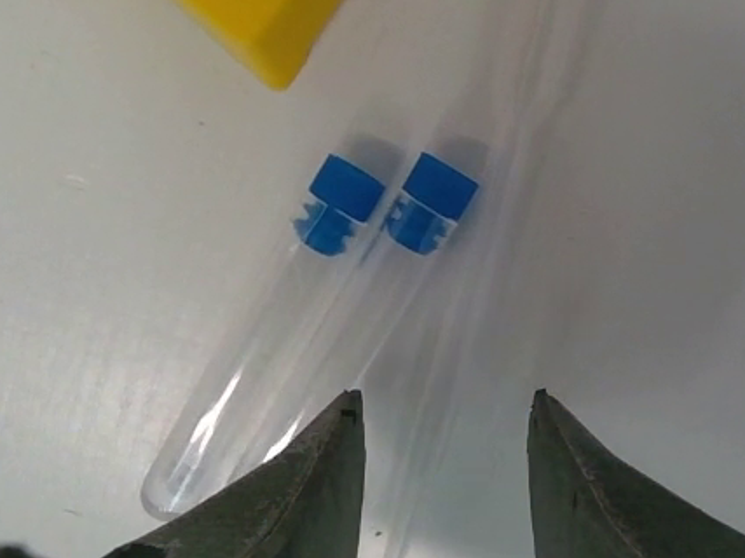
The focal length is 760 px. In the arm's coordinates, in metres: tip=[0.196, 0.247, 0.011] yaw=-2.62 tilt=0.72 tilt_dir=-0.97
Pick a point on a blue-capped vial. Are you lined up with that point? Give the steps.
Blue-capped vial: pixel (348, 194)
Going straight down, the gripper lands at: (448, 397)
Gap right in the image ≈ -0.019 m
Gap up in the image ≈ 0.041 m
Image right, in the arm's axes = (cos(yaw), sin(yaw)) = (cos(-2.62), sin(-2.62)) = (-0.867, -0.498)
Image up, in the arm's axes = (-sin(yaw), cos(yaw)) = (0.498, -0.867)
Move = gap right × image right + gap up × image up = -0.019 × (-0.867, -0.498) + 0.041 × (0.498, -0.867) = (0.037, -0.026) m
Goal = tip + move = (0.196, 0.247) + (0.037, -0.026) = (0.233, 0.221) m
Length of the move = √(0.037² + (-0.026)²) = 0.045 m
Lined up (within 0.02 m)? 0.045 ≥ 0.02, so no
